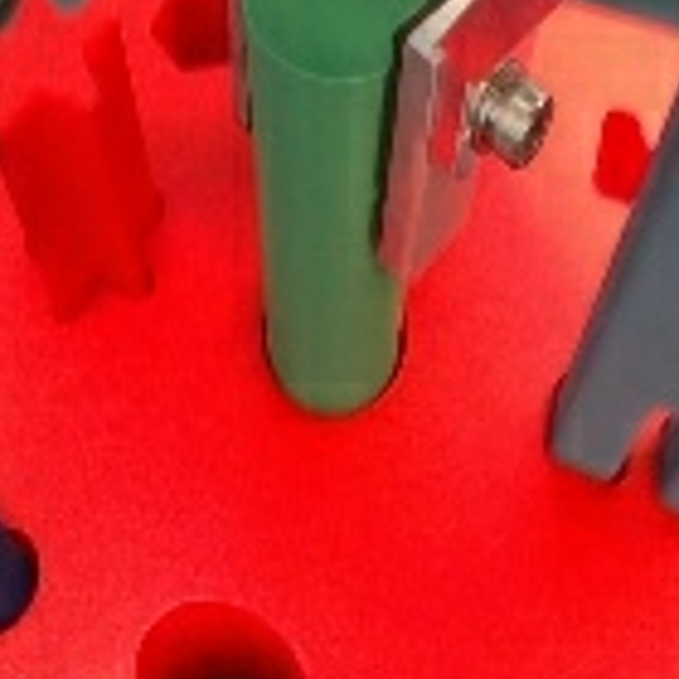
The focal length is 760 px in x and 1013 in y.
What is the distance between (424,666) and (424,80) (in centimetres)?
9.2

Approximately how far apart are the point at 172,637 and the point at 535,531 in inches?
3.24

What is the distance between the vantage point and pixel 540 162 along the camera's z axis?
21.4 centimetres

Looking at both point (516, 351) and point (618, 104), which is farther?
point (618, 104)

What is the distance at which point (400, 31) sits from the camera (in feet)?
0.379

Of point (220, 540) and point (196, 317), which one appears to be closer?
point (220, 540)

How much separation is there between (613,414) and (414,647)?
5.4 cm

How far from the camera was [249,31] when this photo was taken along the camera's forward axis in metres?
0.122

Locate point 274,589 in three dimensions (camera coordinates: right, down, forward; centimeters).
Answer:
(-1.4, 4.0, 16.3)

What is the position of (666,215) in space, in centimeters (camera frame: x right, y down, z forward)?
(5.1, -1.4, 12.0)

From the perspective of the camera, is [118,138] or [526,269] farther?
[526,269]

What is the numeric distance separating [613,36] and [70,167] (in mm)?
166

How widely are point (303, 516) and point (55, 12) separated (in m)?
0.099

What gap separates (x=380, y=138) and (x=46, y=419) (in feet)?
0.330

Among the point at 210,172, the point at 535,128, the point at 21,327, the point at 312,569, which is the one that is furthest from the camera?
the point at 210,172

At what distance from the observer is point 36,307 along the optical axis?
0.626 feet

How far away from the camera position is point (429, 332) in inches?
7.49

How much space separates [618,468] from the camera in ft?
0.553

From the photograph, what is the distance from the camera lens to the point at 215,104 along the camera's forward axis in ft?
0.723

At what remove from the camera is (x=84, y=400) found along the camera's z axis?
0.181 m

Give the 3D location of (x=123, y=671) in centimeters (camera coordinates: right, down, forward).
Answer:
(-4.5, 5.1, 15.6)

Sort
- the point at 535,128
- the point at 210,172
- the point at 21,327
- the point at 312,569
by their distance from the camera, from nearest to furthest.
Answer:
the point at 535,128 < the point at 312,569 < the point at 21,327 < the point at 210,172

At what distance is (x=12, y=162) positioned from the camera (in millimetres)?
153
